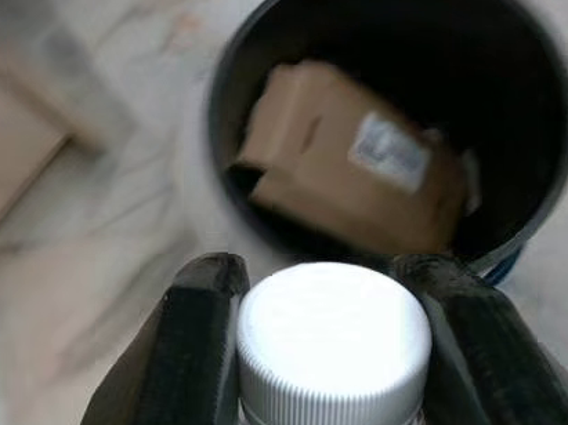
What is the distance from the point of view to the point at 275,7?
0.512 metres

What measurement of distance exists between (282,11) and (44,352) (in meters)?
0.559

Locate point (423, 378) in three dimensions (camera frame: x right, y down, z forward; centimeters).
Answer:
(1.9, 2.3, 7.5)

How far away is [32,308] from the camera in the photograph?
783mm

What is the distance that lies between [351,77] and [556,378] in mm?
577

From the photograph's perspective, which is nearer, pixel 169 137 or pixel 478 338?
pixel 478 338

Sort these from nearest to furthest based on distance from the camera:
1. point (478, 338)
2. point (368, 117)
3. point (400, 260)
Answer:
point (478, 338), point (400, 260), point (368, 117)

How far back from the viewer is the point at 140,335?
0.238 feet

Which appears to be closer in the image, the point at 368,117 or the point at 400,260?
the point at 400,260

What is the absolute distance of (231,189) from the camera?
46.9 cm

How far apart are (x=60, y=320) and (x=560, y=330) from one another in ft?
2.140

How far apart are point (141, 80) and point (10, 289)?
0.361 meters

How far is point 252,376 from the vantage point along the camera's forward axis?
0.243ft

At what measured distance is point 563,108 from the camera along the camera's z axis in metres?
0.436

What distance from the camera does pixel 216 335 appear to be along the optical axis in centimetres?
6.9

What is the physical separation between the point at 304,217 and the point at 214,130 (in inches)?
4.97

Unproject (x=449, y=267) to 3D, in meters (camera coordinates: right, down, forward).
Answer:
(0.025, 0.008, 0.085)

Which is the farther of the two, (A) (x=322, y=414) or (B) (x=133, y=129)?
(B) (x=133, y=129)

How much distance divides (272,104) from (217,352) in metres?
0.485

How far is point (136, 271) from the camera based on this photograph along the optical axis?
773 mm

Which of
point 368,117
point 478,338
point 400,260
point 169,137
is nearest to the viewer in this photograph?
point 478,338

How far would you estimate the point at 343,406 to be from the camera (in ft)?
0.227

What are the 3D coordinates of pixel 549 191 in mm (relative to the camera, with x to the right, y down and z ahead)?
(200, -16, 423)
